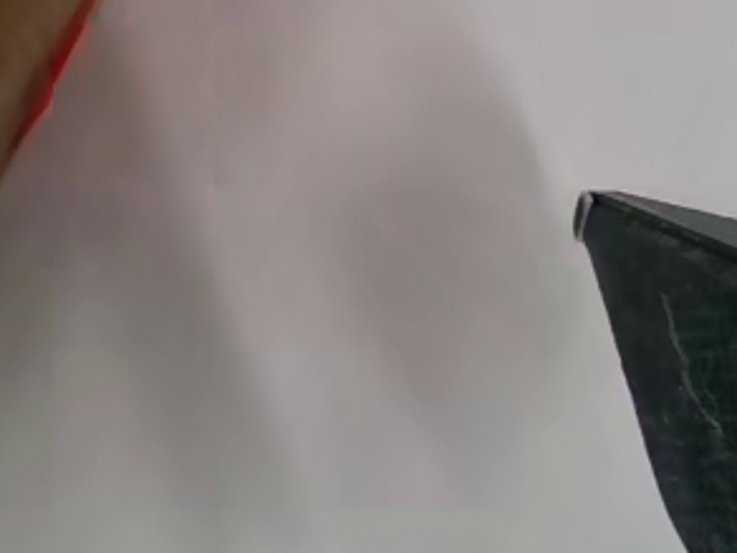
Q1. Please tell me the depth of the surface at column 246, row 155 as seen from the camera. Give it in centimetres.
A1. 13.5 cm

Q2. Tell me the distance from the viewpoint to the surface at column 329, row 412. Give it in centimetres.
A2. 13.3 cm

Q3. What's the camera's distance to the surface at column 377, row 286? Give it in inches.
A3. 5.3 in

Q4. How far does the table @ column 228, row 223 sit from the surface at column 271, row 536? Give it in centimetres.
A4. 4.0 cm

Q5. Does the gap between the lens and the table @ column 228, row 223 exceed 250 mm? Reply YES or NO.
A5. NO

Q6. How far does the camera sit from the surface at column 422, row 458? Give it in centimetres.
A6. 13.3 cm

